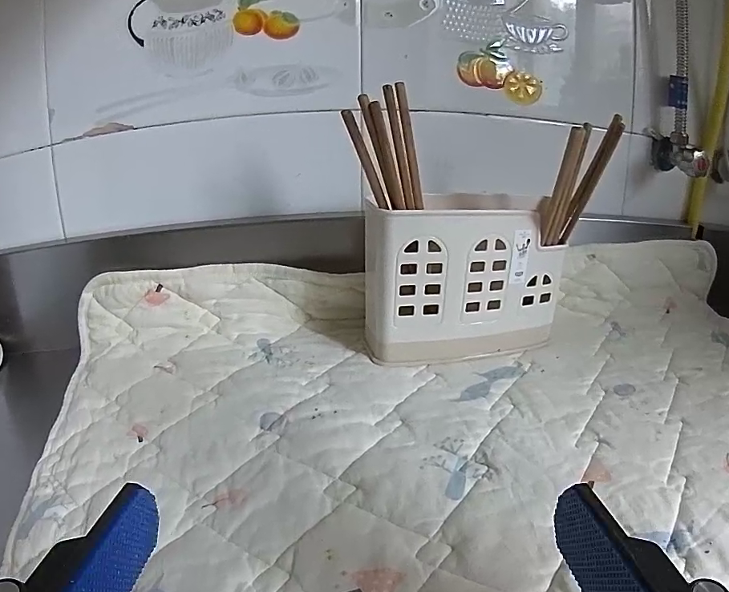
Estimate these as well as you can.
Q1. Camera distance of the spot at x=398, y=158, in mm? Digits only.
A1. 366

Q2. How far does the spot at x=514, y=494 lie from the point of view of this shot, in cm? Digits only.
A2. 29.0

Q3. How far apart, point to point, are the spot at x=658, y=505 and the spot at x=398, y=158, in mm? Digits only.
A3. 313

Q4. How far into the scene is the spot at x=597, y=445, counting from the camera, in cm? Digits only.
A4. 33.3

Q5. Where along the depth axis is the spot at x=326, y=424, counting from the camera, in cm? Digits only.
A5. 36.0

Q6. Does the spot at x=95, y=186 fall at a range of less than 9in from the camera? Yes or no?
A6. No.

